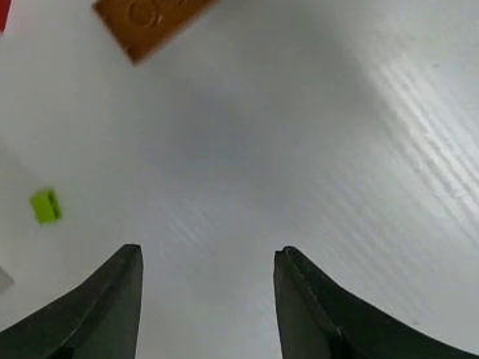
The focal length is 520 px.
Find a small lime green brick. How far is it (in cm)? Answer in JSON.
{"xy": [44, 199], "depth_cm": 26.1}
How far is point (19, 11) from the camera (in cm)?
24.3
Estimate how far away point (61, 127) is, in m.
0.254
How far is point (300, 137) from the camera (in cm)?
23.4
